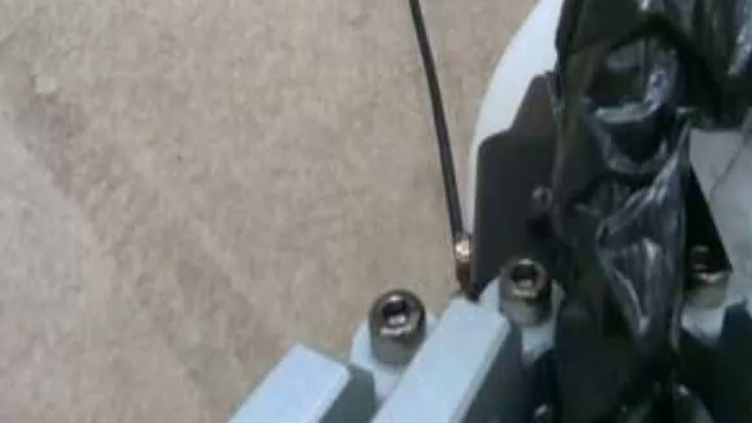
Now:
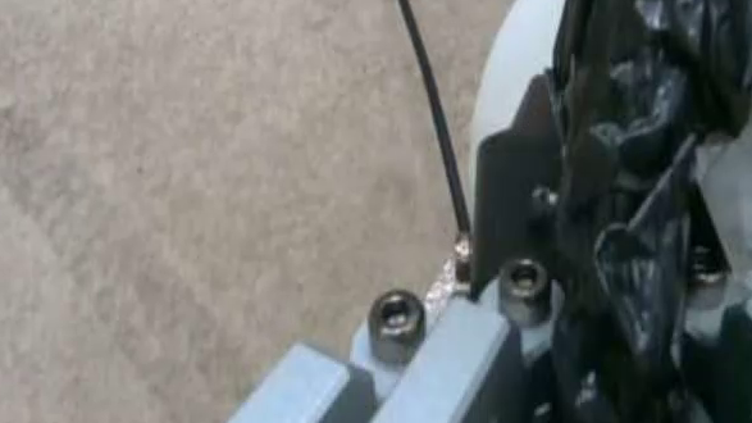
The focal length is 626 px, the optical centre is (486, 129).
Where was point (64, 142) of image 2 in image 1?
[106, 129]
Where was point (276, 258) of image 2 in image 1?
[313, 250]
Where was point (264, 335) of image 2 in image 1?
[301, 325]
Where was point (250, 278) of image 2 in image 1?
[288, 269]
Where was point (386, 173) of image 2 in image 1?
[422, 170]
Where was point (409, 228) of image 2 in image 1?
[445, 225]
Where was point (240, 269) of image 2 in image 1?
[278, 260]
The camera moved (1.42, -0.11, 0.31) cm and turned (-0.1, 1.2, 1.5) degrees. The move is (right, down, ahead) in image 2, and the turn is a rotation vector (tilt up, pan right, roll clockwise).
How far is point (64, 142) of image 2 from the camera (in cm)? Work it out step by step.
Match in image 1: (106, 129)
Lens distortion: small
Corrected for the turn = (106, 129) rotated by (0.1, -1.2, -1.5) degrees = (88, 138)
Parallax in x = 88 - 64 = 24 px
Pixels from centre = 88 - 486 = -398 px
Depth = (focal length * move right - pixels from centre * move ahead) / parallax = (626 * 1.42 - (-398) * 0.31) / 24 = (888.92 - (-123.38)) / 24 = 1012.3 / 24 = 42.2 cm
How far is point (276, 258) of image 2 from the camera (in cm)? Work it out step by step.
Match in image 1: (313, 250)
Lens distortion: small, but non-square pixels can throw off triangulation
Estimated depth ≈ 36.6 cm
